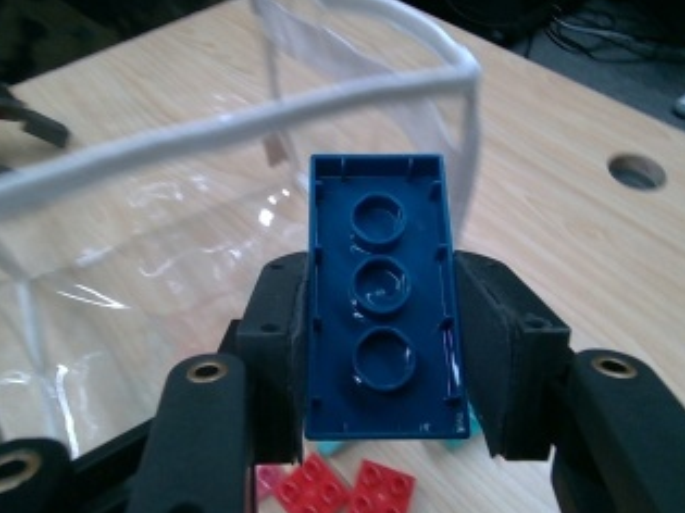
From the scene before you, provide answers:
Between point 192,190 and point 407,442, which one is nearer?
point 407,442

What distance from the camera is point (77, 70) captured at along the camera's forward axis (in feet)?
1.810

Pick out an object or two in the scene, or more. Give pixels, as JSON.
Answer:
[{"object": "teal brick", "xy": [455, 442]}]

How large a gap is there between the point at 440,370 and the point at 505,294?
0.74 inches

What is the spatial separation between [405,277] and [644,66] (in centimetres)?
198.5

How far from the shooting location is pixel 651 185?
42.8 cm

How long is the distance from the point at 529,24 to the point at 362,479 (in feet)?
6.092

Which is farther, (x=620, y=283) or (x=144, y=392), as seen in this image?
(x=620, y=283)

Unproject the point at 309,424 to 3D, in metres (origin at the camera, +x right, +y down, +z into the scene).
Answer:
(-0.006, 0.029, 0.080)

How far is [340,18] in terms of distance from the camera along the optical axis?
610mm

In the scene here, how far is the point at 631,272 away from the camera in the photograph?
359mm

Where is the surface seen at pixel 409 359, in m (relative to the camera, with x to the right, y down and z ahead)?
(0.012, 0.018, 0.084)

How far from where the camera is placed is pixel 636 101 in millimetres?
1517

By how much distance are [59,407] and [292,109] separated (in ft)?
0.885

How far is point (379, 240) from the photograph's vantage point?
0.093m

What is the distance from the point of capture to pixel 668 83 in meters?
1.574

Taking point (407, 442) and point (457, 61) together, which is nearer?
point (457, 61)

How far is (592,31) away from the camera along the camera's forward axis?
5.802 feet
